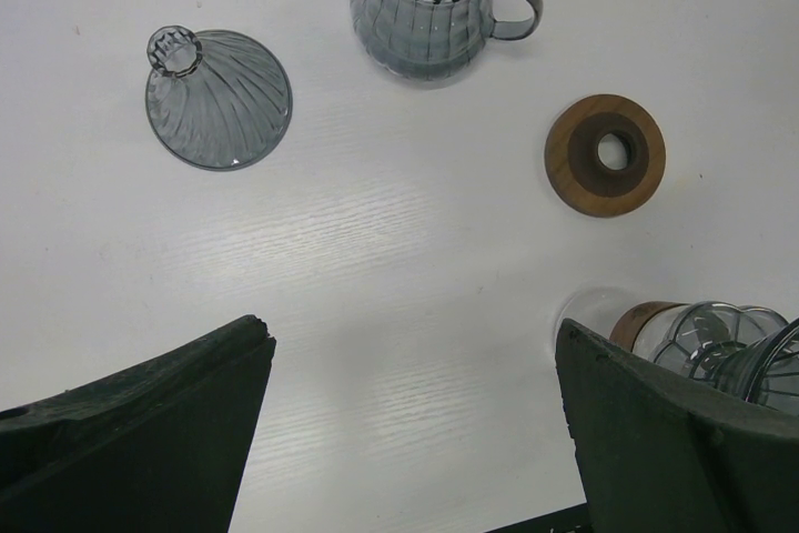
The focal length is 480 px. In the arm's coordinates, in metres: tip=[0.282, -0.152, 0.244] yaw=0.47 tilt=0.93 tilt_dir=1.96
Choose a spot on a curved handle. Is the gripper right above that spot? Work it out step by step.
Curved handle: pixel (508, 30)
Where the gripper would land: (392, 303)
Gap right in the picture ≈ 0.089 m
Gap up in the picture ≈ 0.214 m
Picture right, in the arm's axes = (cos(yaw), sin(yaw)) = (cos(0.47), sin(0.47)) = (0.892, 0.453)
Picture up, in the arm's axes = (-sin(yaw), cos(yaw)) = (-0.453, 0.892)
Move = gap right × picture right + gap up × picture up = 0.089 × (0.892, 0.453) + 0.214 × (-0.453, 0.892) = (-0.018, 0.231) m
Target = tip + move = (0.282, -0.152) + (-0.018, 0.231) = (0.264, 0.079) m
Distance to move = √((-0.018)² + 0.231²) = 0.232 m
Lined up (within 0.02 m)? 0.232 ≥ 0.02, so no
